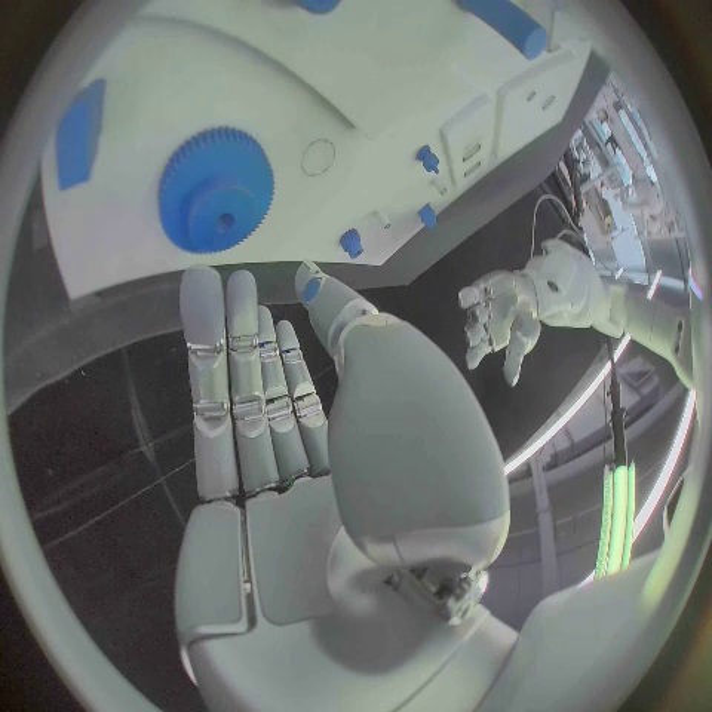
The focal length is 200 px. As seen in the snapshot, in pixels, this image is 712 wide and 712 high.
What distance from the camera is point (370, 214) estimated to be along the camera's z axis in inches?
7.40

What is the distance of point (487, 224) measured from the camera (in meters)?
0.54

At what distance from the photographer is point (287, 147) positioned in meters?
0.08

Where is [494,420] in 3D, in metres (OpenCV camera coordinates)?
(0.807, 0.290, 0.911)

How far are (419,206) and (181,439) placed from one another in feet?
2.36

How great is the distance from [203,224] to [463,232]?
603 millimetres

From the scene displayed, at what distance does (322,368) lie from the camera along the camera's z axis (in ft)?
2.93

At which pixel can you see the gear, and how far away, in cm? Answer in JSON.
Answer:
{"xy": [218, 189], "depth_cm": 6.2}

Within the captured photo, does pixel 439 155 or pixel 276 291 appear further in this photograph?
pixel 276 291

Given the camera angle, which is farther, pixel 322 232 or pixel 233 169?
pixel 322 232

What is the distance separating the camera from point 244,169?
6.7 cm

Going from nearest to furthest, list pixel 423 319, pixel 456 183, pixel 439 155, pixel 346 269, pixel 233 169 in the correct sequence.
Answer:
pixel 233 169
pixel 439 155
pixel 456 183
pixel 346 269
pixel 423 319

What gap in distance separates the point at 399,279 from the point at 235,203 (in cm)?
56.7

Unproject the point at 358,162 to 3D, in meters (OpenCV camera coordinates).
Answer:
(0.007, -0.111, 0.118)

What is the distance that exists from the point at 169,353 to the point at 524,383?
5.057 feet

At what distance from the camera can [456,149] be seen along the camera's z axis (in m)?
0.13

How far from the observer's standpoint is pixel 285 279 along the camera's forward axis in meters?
0.21

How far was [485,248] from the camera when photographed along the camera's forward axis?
1.901ft
